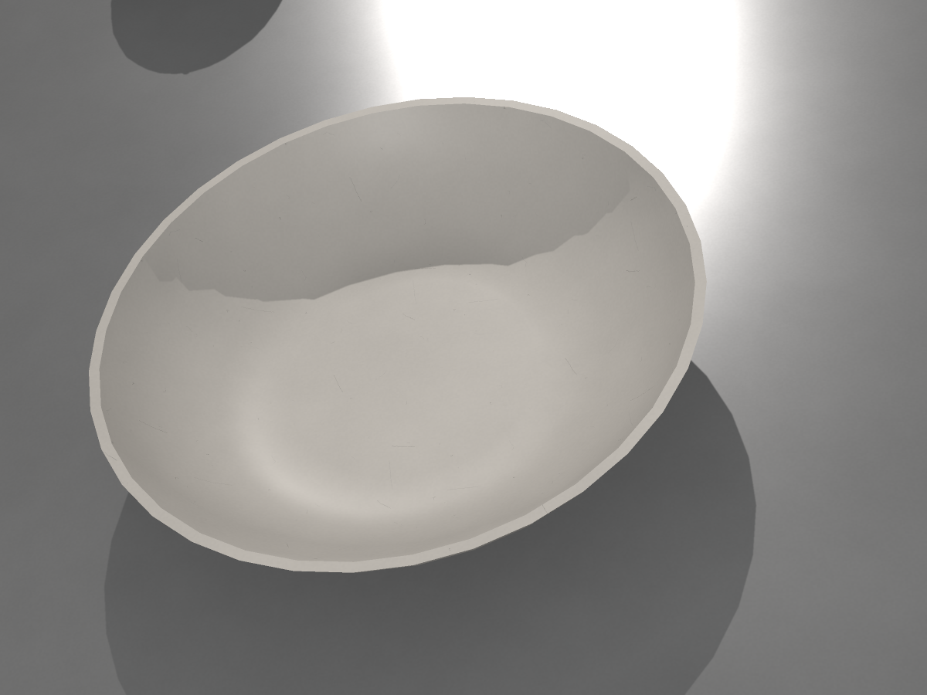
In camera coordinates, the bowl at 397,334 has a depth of 48.3 centimeters.
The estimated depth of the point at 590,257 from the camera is 47.8 centimeters.
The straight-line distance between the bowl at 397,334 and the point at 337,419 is 3.3 centimeters.
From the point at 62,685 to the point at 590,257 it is 18.5 centimeters.
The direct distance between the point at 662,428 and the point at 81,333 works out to 18.5 centimeters.
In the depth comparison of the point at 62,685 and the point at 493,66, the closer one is the point at 62,685.
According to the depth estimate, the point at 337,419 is 46.6 centimeters from the camera.
